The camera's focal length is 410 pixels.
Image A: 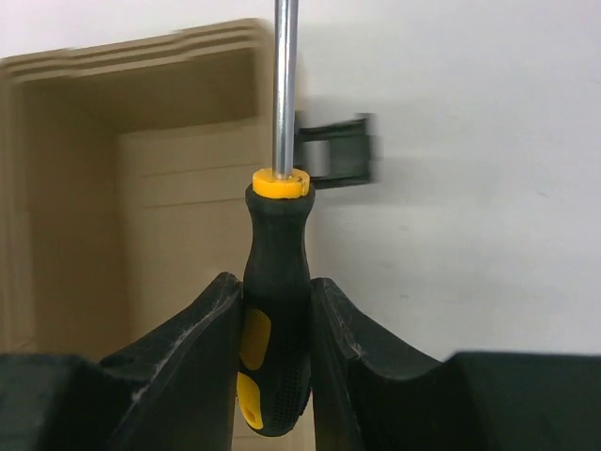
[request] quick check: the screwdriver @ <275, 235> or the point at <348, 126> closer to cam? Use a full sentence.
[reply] Weighing the screwdriver @ <275, 235> against the point at <348, 126> for camera distance, the nearer is the screwdriver @ <275, 235>.
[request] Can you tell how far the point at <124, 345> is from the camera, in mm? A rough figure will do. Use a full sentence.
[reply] Measured from the camera, the point at <124, 345> is 435 mm away.
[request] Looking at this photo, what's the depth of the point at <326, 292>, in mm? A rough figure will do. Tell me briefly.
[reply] The scene depth at the point at <326, 292> is 110 mm.
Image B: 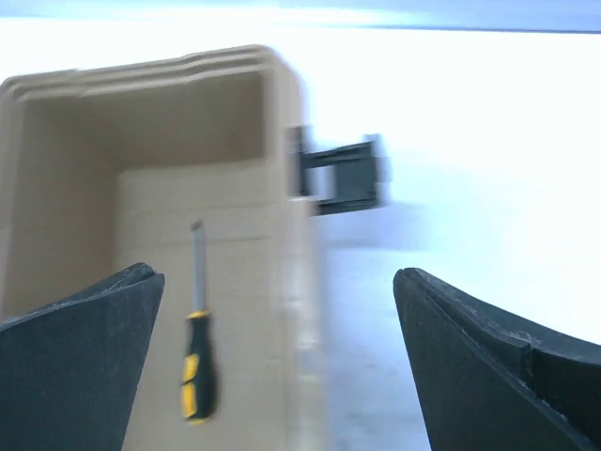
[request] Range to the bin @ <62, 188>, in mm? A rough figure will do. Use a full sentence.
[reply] In this image, the depth of the bin @ <62, 188> is roughly 360 mm.
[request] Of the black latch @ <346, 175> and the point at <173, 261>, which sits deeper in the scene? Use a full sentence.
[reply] Between the black latch @ <346, 175> and the point at <173, 261>, the object deeper in the scene is the point at <173, 261>.
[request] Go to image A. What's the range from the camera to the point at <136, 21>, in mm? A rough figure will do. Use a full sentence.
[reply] Looking through the camera, the point at <136, 21> is about 476 mm away.
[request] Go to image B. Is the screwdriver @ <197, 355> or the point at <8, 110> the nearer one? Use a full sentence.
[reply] For the screwdriver @ <197, 355> versus the point at <8, 110>, closer to the camera is the point at <8, 110>.
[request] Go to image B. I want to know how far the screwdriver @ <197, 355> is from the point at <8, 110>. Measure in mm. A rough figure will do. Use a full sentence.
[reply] Between the screwdriver @ <197, 355> and the point at <8, 110>, the distance is 267 mm.
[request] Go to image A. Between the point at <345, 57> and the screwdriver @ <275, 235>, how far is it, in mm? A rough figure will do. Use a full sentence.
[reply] Measured in 3D, the distance from the screwdriver @ <275, 235> to the point at <345, 57> is 388 mm.
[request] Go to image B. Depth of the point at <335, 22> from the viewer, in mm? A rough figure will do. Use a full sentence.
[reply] The z-distance from the camera to the point at <335, 22> is 501 mm.
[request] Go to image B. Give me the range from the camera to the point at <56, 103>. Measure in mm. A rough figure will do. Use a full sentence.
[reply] From the look of it, the point at <56, 103> is 312 mm from the camera.
